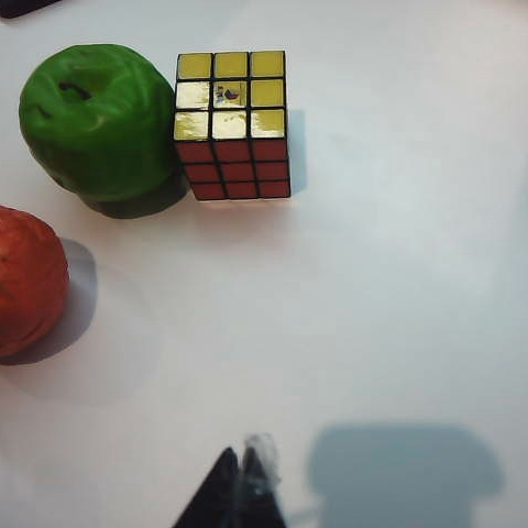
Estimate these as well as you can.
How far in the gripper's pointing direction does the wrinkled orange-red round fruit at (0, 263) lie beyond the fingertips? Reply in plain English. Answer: Along where the gripper points, the separation between its tips and the wrinkled orange-red round fruit at (0, 263) is 119 millimeters.
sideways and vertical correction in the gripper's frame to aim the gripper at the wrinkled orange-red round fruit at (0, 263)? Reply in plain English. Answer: The alignment correction needed for the wrinkled orange-red round fruit at (0, 263) in gripper coordinates is 118 millimeters left and 32 millimeters down.
